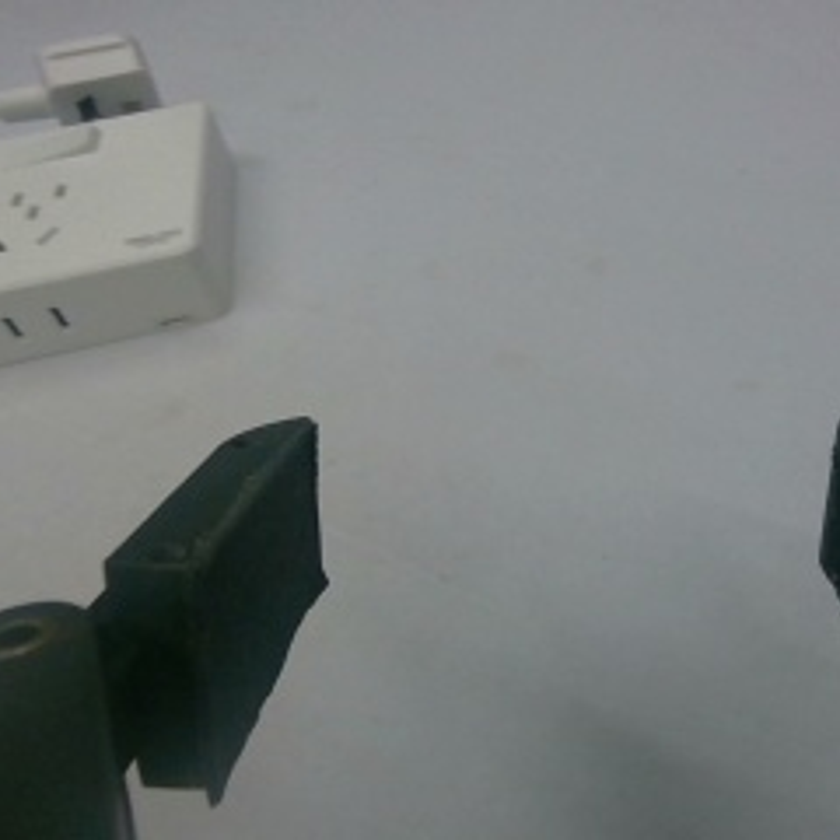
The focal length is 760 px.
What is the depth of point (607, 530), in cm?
16.0
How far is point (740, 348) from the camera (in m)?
0.190
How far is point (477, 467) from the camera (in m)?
0.174
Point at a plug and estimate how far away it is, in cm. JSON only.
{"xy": [92, 68], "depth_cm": 26.2}
